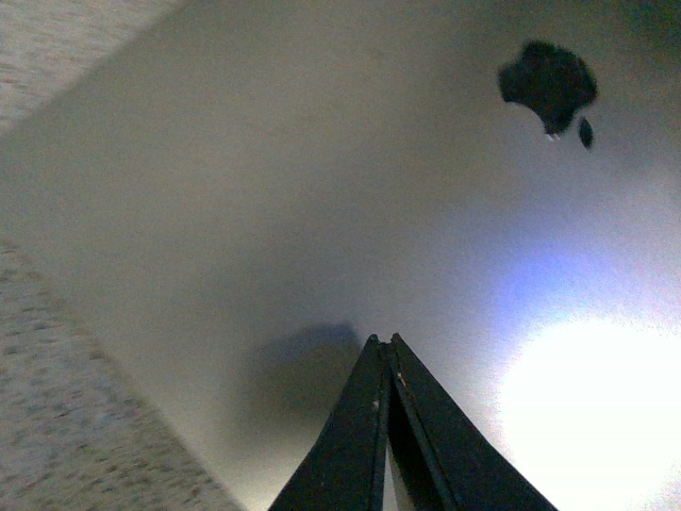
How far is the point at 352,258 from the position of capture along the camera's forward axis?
4.73 inches

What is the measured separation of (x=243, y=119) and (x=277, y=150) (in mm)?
17

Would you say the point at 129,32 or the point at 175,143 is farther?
the point at 129,32

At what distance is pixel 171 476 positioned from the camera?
0.390 ft

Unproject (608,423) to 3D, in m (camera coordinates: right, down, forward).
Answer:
(0.068, 0.041, 0.107)

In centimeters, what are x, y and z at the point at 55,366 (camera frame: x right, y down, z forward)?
(-8.7, 3.2, 12.9)

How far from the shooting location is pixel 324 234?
0.124 m

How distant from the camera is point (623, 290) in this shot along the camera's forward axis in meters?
0.114

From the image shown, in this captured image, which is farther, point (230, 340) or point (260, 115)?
point (260, 115)

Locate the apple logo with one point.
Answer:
[548,84]

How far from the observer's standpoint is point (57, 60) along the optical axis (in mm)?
162

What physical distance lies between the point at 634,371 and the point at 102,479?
5.93 inches

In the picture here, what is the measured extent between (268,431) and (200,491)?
27 millimetres

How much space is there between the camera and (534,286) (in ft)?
0.373

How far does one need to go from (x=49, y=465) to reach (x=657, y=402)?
0.170m

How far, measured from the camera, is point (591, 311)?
11.3 cm

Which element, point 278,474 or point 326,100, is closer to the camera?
point 278,474

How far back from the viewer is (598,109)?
13.1cm
